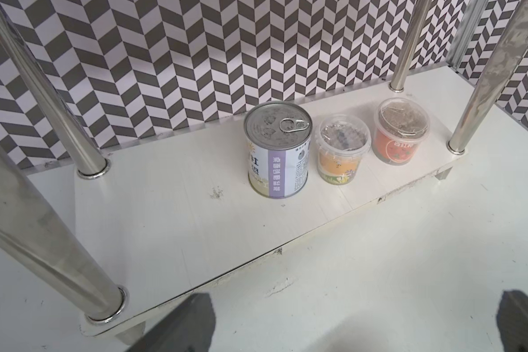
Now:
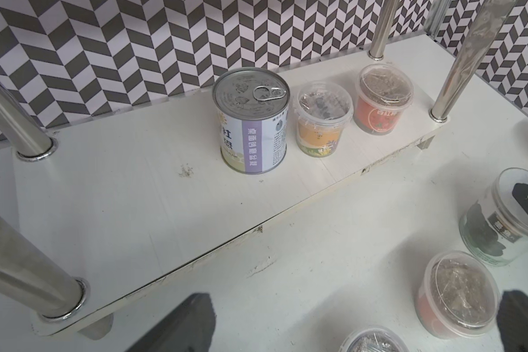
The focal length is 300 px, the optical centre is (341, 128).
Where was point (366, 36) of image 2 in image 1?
[388, 67]
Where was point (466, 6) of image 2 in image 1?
[488, 40]
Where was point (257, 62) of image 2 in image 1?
[286, 92]
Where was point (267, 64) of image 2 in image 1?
[294, 93]
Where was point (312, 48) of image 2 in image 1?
[337, 79]
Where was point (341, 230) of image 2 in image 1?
[357, 257]
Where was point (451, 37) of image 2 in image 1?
[473, 69]
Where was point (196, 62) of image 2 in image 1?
[231, 92]
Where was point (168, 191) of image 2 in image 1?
[200, 211]
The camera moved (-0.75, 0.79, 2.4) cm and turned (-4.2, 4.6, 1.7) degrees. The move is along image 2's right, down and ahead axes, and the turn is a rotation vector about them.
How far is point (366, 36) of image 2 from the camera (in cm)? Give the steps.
In image 1: (388, 67)
Lens distortion: small
With the camera's turn undone = (388, 67) rotated by (4.2, -4.6, -1.7) degrees = (362, 43)
Disparity in y = 43 − 36 = 7 px, too small to triangulate
Estimated depth ≈ 69.3 cm
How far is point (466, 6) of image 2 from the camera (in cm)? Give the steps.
In image 1: (488, 40)
Lens distortion: small, but non-square pixels can throw off triangulation
Estimated depth ≈ 75.8 cm
